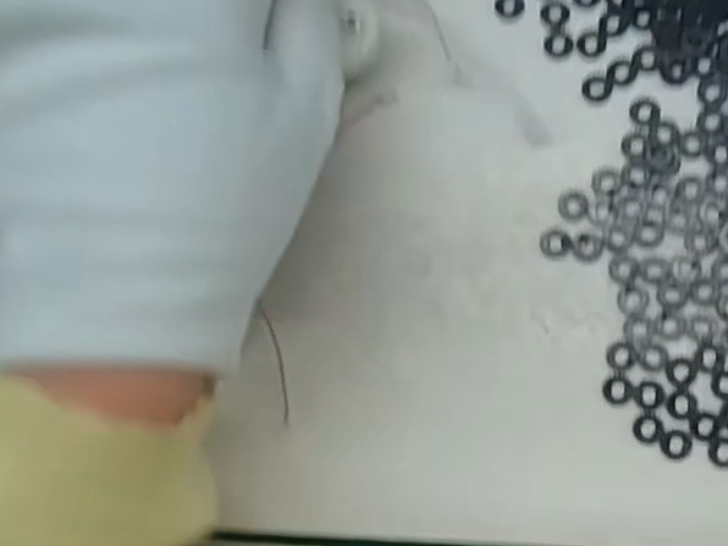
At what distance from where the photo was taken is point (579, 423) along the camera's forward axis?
25.2cm

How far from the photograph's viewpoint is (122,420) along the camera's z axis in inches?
8.33

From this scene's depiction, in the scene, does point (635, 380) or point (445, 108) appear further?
point (445, 108)

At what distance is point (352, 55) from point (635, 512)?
173 mm

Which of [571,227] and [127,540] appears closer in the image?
[127,540]

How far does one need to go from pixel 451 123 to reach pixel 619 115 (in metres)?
0.06

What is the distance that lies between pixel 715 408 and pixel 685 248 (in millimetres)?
53

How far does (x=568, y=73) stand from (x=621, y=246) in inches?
2.49

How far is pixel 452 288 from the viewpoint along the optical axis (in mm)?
273

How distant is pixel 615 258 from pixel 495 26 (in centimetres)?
9.3

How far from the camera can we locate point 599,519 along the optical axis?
9.68 inches

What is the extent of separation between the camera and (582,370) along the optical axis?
0.835 ft

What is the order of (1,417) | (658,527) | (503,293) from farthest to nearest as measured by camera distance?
(503,293) > (658,527) > (1,417)

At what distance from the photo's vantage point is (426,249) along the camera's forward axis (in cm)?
27.9

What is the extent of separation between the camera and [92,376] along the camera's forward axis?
0.21m

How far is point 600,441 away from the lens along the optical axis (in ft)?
0.82

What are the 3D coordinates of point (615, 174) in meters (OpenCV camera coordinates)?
(0.085, -0.034, 0.261)

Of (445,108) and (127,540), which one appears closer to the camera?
(127,540)

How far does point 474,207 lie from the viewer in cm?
27.7

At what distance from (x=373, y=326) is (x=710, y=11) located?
0.16 m

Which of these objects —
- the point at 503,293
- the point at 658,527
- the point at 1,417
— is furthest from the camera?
the point at 503,293

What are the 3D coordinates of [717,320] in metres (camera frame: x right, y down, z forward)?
(0.114, 0.015, 0.242)

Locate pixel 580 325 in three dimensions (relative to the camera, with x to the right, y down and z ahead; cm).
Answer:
(7.2, 1.7, 25.7)
